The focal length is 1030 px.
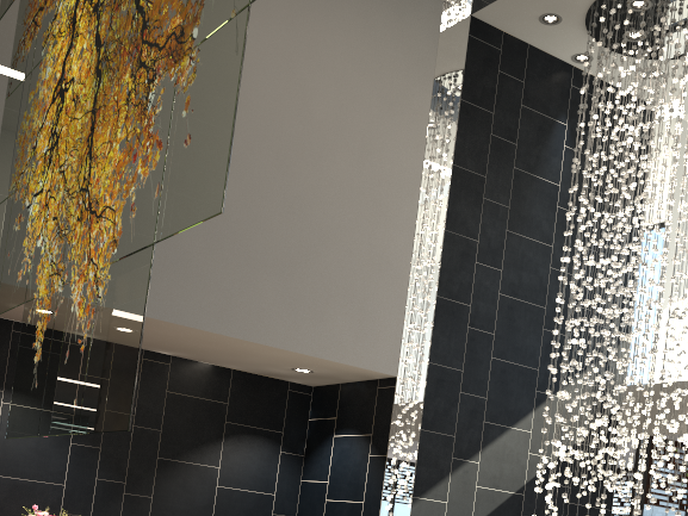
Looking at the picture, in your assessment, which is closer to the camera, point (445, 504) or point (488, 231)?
point (445, 504)

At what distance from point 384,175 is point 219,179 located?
575 centimetres

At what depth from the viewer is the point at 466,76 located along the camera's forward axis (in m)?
9.16

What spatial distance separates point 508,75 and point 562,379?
2.69m

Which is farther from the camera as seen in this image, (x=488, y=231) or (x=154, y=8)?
(x=488, y=231)

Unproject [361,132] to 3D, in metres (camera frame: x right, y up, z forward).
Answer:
(0.14, 0.95, 8.47)

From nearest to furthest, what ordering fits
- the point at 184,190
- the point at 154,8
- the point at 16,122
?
the point at 184,190 < the point at 154,8 < the point at 16,122

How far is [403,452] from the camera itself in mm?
8200

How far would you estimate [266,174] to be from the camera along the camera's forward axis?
7922 millimetres

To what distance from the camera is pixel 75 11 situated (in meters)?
4.46

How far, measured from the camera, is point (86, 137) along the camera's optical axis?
3.97 meters

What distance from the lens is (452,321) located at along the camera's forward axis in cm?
869

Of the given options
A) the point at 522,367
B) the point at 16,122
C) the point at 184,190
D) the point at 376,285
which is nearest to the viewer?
the point at 184,190

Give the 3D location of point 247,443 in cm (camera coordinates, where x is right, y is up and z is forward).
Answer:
(-85, -161, 888)

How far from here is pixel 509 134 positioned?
9344 mm

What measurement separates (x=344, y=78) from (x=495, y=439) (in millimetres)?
3184

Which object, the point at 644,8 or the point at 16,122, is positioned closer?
the point at 16,122

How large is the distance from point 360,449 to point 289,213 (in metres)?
2.02

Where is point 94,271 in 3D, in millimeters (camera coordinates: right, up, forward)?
(-852, -47, 3573)

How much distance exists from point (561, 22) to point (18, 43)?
17.2 feet

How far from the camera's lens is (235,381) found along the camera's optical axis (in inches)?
351

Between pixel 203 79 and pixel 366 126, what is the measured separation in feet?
17.9

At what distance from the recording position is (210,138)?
2.94m
